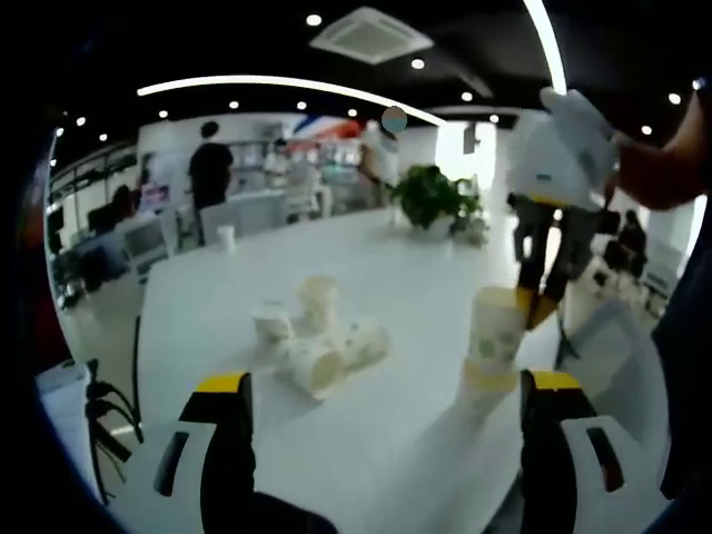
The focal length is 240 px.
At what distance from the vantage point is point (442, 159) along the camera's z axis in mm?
5180

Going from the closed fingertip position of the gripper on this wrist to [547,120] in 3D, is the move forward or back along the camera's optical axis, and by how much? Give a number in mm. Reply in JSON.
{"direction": "back", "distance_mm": 35}

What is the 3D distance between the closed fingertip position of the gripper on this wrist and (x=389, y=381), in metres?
0.225

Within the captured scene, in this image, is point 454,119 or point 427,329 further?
point 454,119

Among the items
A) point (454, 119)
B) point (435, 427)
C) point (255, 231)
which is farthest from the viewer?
point (454, 119)

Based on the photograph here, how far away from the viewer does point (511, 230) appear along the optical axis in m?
1.260

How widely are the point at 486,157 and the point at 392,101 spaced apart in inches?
94.58

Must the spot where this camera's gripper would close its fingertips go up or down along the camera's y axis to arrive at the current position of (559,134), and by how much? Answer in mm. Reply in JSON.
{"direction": "up", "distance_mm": 129}

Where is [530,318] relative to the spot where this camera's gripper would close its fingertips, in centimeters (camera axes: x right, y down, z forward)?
(14.5, -0.7, 6.6)

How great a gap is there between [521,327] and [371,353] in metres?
0.223

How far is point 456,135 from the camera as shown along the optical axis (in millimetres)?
4758

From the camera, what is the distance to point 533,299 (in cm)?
18.4

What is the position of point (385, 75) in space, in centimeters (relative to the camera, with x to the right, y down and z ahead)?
(8.6, -334.6, 296.3)

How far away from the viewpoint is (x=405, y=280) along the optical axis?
0.615 metres

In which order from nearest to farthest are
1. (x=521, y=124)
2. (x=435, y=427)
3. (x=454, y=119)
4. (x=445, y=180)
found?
(x=521, y=124) → (x=435, y=427) → (x=445, y=180) → (x=454, y=119)

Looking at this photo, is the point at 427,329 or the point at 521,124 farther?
the point at 427,329

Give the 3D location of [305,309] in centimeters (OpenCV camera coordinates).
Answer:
(-13.4, 6.5, 40.7)

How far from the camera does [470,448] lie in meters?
0.214

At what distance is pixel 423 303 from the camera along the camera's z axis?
521 millimetres

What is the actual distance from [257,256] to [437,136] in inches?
225.86

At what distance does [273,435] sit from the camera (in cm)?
21.9

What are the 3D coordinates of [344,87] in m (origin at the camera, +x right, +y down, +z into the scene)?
(-0.632, -3.259, 3.177)

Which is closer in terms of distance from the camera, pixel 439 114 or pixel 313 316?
pixel 313 316

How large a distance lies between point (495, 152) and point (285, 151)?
15.095 ft

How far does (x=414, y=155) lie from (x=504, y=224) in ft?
16.361

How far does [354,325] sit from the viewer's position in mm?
348

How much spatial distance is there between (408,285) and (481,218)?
1.705 feet
